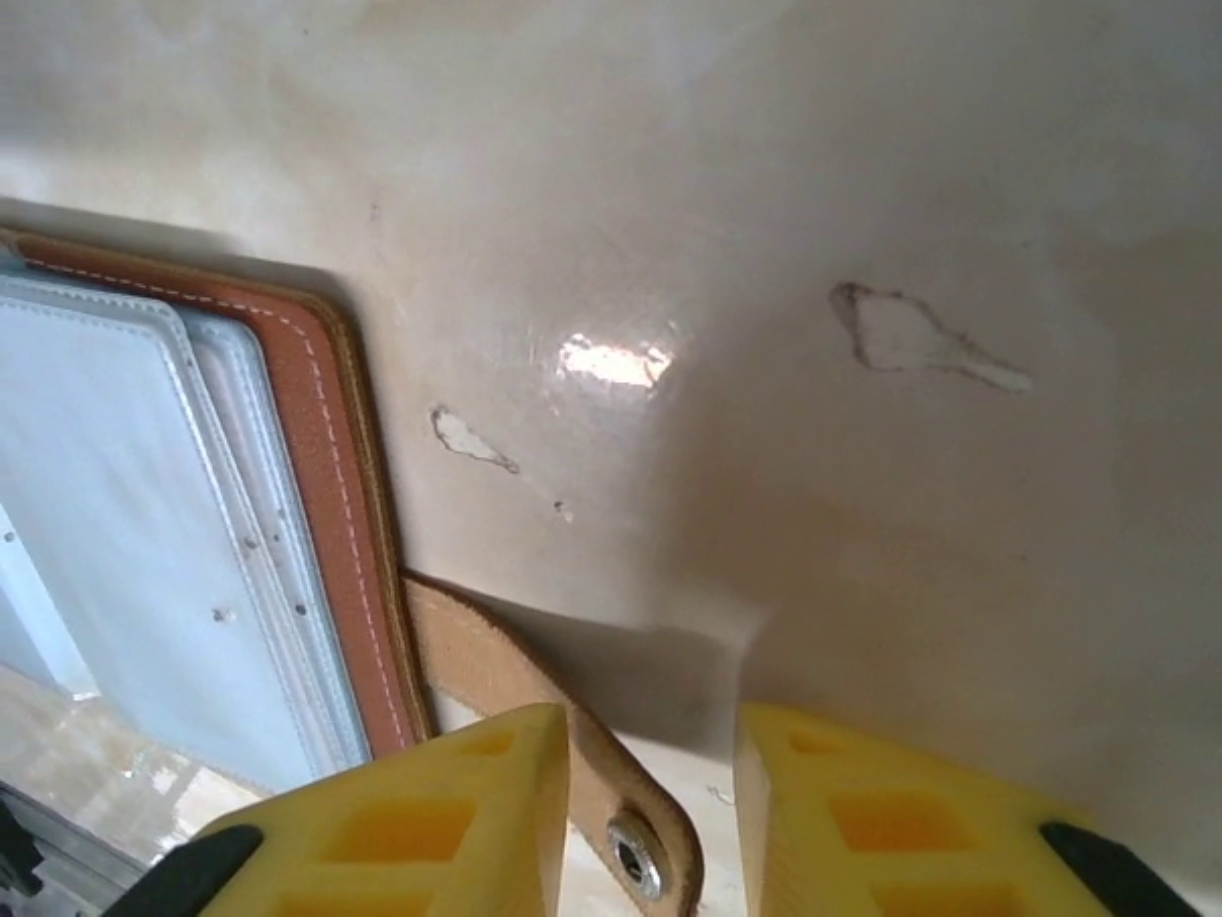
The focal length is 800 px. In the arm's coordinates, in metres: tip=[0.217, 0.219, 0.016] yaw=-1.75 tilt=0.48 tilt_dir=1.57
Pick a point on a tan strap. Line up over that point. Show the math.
Tan strap: pixel (632, 820)
Where the gripper would land: (681, 694)
Offset right in the picture ≈ -0.001 m
Offset up in the picture ≈ -0.012 m
Picture right, in the arm's axes = (cos(yaw), sin(yaw)) = (cos(-1.75), sin(-1.75)) = (-0.178, -0.984)
Picture up, in the arm's axes = (-sin(yaw), cos(yaw)) = (0.984, -0.178)
Move = offset right × picture right + offset up × picture up = -0.001 × (-0.178, -0.984) + (-0.012) × (0.984, -0.178) = (-0.012, 0.003) m
New position = tip + move = (0.217, 0.219) + (-0.012, 0.003) = (0.205, 0.222) m
Distance to move = √((-0.012)² + 0.003²) = 0.012 m
Lined up to begin with (within 0.02 m)? 0.012 < 0.02, so yes
